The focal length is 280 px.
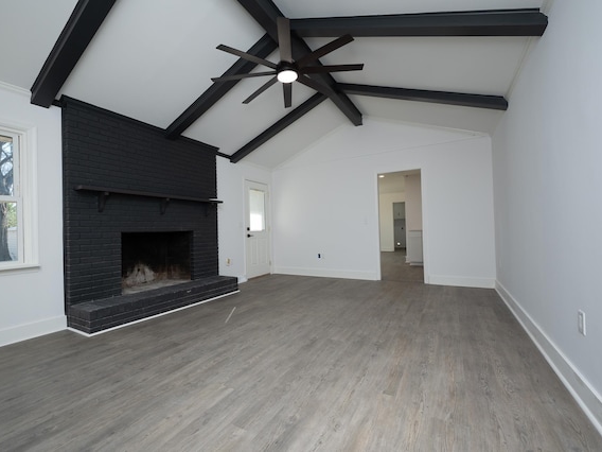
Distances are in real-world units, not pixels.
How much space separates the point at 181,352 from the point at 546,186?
10.6 feet

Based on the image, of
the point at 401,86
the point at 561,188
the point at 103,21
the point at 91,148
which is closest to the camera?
the point at 561,188

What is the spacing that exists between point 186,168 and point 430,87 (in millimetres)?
3741

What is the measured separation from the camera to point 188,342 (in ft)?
8.59

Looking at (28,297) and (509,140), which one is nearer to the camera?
(28,297)

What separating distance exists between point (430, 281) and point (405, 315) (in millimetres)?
1930

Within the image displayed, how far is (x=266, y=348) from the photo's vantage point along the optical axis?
2.48 metres

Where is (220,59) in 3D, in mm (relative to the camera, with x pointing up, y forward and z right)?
(1950, 3262, -945)

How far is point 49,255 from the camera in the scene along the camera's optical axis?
2.91 meters

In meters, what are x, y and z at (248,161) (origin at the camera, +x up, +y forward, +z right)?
(1.35, 5.86, -1.11)

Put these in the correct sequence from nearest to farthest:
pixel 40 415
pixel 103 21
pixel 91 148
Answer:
pixel 40 415
pixel 103 21
pixel 91 148

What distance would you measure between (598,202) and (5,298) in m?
4.61

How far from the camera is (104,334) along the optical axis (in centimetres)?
282

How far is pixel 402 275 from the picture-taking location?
593 cm

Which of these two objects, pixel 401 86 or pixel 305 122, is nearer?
pixel 401 86

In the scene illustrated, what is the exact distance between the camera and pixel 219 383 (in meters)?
1.91

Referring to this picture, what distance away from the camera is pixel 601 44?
4.80 ft

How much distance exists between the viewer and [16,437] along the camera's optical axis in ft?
4.64

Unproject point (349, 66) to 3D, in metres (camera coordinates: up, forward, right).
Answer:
(1.54, 2.72, 0.46)

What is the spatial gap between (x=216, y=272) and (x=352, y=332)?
9.77 feet

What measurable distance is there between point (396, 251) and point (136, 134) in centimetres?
928

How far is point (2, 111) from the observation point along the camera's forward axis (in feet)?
8.59

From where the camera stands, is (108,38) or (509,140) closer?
(108,38)
